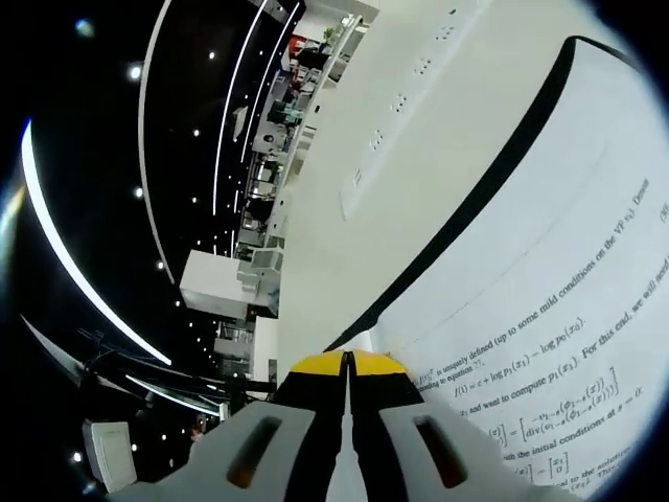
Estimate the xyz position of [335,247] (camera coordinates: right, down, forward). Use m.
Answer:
(-0.009, -0.009, 0.241)

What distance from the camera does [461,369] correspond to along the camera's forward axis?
0.198ft

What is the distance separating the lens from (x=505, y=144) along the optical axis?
0.209ft

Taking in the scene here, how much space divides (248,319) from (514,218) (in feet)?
15.971

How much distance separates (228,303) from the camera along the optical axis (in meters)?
3.973

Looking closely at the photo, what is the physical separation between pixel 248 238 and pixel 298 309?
4.940m

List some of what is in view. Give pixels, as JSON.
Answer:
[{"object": "printed page", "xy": [544, 345]}]

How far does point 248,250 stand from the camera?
4.795 metres

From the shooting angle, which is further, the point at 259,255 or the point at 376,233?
the point at 259,255

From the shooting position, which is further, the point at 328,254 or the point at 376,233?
the point at 328,254

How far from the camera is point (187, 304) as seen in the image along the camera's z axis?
4.034 metres

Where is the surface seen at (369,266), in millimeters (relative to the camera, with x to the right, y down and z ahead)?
(19, 8, 159)

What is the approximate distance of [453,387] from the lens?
0.200 ft

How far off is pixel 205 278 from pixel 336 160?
15.036 ft

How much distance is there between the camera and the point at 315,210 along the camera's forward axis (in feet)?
1.236

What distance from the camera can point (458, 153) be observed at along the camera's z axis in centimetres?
9.2

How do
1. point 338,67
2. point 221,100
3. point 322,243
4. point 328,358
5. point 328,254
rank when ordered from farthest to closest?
point 221,100 > point 338,67 > point 322,243 > point 328,254 > point 328,358

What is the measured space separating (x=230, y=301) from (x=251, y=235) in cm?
163.3
